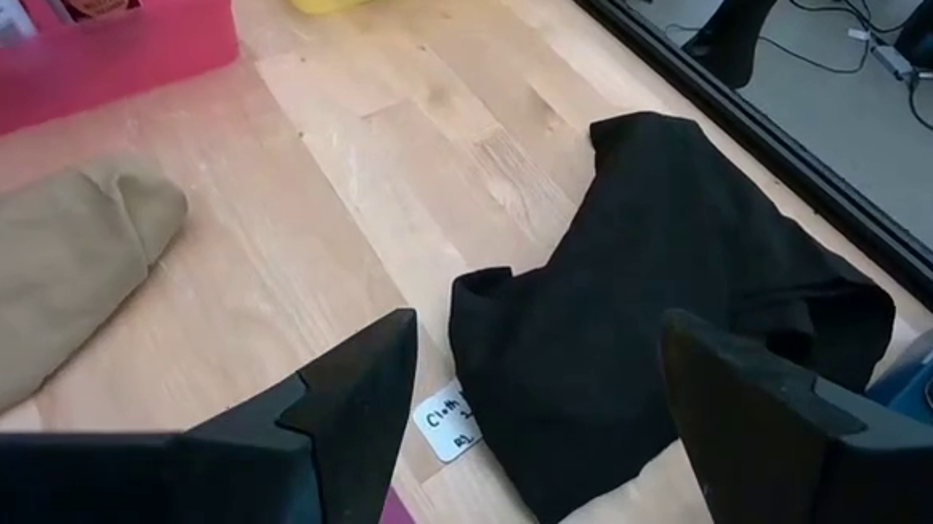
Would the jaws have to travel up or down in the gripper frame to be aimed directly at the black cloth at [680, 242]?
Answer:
Down.
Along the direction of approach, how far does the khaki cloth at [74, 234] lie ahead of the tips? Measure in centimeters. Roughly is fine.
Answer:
18 cm.
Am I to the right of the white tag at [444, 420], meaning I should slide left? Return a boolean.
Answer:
True
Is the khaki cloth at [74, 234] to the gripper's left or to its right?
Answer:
Left.
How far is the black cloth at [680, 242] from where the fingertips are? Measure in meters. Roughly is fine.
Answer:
0.24 m.
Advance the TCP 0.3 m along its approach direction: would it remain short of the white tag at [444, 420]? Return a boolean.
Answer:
False
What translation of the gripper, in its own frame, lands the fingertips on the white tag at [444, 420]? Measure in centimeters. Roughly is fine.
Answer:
Left by 4 cm; down by 14 cm; forward by 14 cm.
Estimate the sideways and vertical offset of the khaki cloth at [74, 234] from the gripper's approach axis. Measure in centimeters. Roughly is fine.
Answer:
Left by 25 cm; down by 4 cm.
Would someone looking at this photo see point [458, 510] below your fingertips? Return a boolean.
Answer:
True.
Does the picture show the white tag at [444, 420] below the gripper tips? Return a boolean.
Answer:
True.
